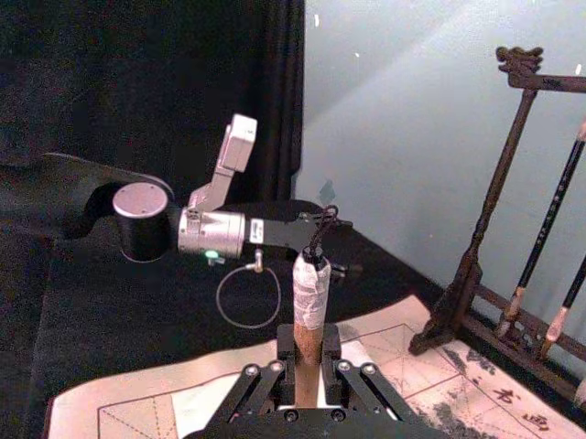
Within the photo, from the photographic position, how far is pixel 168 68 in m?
0.850

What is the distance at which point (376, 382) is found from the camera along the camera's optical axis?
127 mm

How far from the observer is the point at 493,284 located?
21.75 inches

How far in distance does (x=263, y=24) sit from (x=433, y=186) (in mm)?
620

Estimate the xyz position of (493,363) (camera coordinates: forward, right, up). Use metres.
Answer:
(0.464, 0.264, -0.187)

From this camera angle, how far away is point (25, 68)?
2.361 feet

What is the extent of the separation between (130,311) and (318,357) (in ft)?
1.395

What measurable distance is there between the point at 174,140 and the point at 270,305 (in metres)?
0.562

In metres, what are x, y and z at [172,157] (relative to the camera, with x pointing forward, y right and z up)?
(0.926, -0.305, 0.160)

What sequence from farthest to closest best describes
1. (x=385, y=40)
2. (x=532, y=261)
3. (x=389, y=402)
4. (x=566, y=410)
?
(x=385, y=40) > (x=566, y=410) > (x=532, y=261) > (x=389, y=402)

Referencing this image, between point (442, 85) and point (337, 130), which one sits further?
point (337, 130)

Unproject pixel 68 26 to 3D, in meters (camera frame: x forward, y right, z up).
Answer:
(0.732, -0.457, 0.398)

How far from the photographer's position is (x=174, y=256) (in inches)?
25.73

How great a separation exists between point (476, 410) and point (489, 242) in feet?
0.840

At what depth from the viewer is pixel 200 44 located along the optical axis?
0.868 m

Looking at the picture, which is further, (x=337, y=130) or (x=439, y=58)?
(x=337, y=130)

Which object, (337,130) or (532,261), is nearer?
(532,261)

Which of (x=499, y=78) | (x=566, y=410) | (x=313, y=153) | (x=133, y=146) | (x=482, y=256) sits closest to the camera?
(x=566, y=410)

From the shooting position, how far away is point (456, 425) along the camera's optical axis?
37.2cm

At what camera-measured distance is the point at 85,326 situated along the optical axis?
1.511 ft

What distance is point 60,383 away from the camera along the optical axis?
0.376 m

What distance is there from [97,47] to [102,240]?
1.397 ft

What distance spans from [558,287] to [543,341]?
0.150 meters
